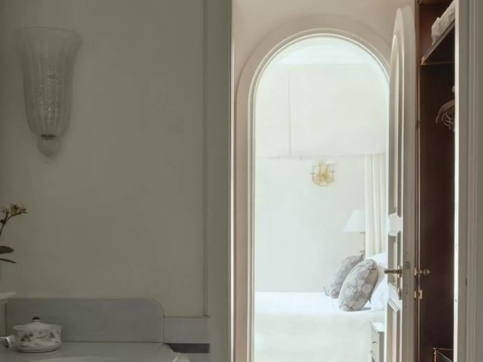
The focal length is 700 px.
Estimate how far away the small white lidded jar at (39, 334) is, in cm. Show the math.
Edges: (11, 334), (61, 334)
Physical span ≈ 13.6 cm
Span in the image = 61 − 11 = 50 px
Depth = focal length × physical span ÷ span in the image = 700 × 13.6 ÷ 50 = 190.4 cm
